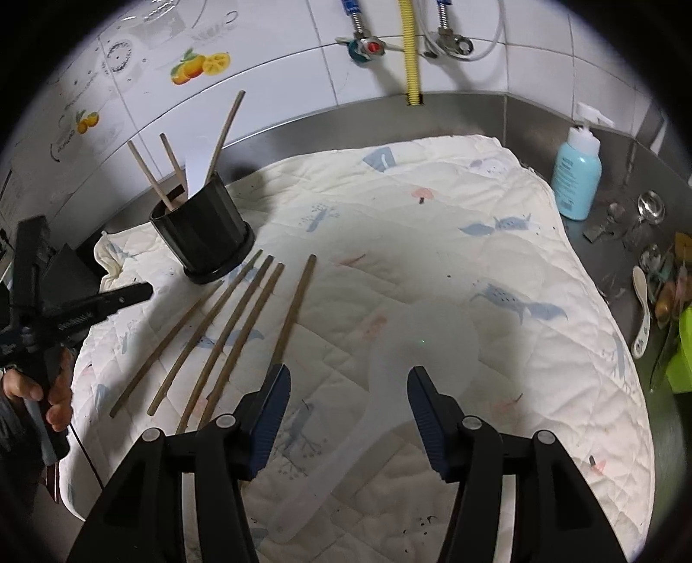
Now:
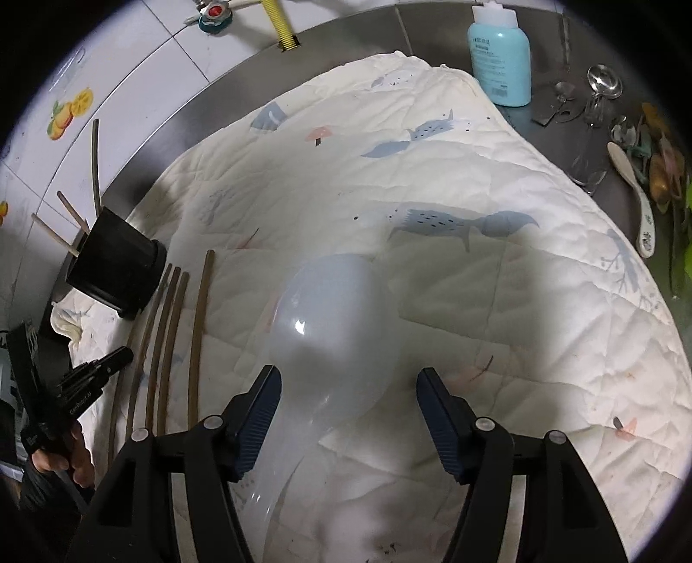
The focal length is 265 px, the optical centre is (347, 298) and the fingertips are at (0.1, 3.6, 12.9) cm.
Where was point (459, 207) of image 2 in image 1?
[520, 292]
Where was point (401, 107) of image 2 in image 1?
[493, 196]
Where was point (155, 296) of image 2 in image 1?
[236, 273]
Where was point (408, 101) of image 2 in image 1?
[498, 193]
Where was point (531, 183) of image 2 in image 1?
[570, 287]
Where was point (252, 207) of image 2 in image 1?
[356, 233]
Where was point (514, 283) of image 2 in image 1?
[543, 351]
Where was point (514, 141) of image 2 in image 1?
[566, 252]
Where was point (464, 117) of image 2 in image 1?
[537, 222]
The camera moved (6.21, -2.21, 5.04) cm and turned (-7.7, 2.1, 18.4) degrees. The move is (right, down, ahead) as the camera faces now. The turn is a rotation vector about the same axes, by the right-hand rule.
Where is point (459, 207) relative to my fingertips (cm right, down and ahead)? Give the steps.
Same point in image 1: (520, 292)
Lens distortion: too large to triangulate
Depth: about 15.0 cm
Right of the camera: about 7.0 cm
Down from the camera: about -5.8 cm
From the fingertips = (right, down, depth) - fingertips = (7.0, -5.8, 15.0) - (0.1, 3.6, 12.9) = (6.9, -9.4, 2.1) cm
Between the fingers? no
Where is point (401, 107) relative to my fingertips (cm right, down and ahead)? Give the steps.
Same point in image 1: (493, 196)
Lens distortion: too large to triangulate
Depth: about 21.1 cm
Right of the camera: about 5.4 cm
Down from the camera: about -19.1 cm
From the fingertips = (right, down, depth) - fingertips = (5.4, -19.1, 21.1) - (0.1, 3.6, 12.9) = (5.3, -22.7, 8.2) cm
Between the fingers? no
